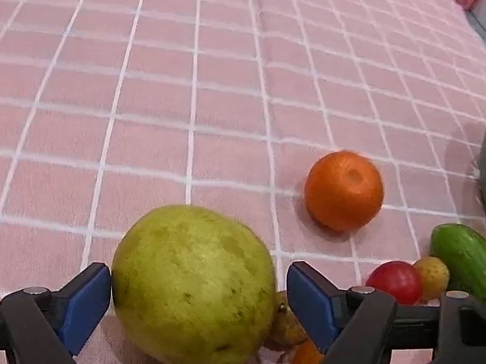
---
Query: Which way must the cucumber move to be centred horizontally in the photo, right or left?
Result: left
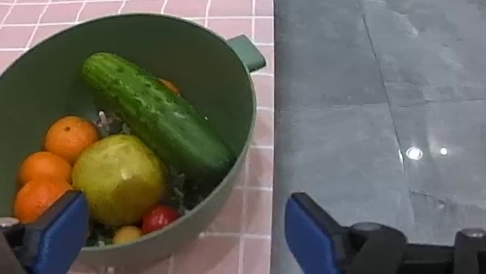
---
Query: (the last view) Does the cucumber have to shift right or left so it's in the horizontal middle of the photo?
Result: right
